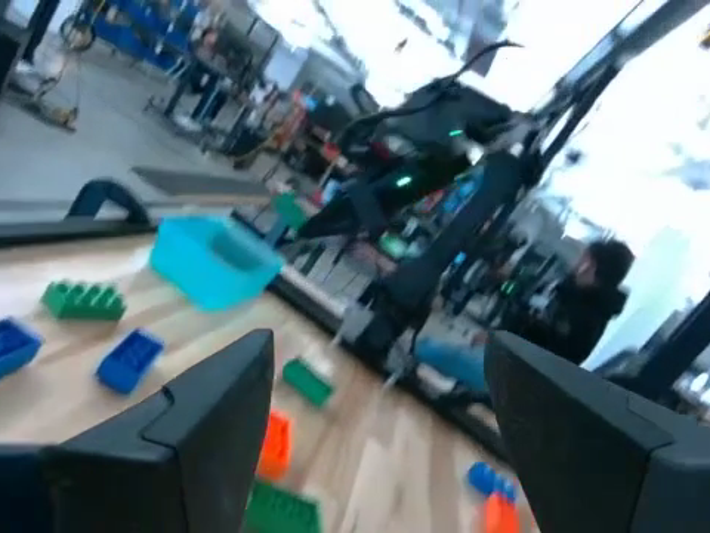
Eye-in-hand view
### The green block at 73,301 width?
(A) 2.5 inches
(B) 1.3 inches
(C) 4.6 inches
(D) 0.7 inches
B

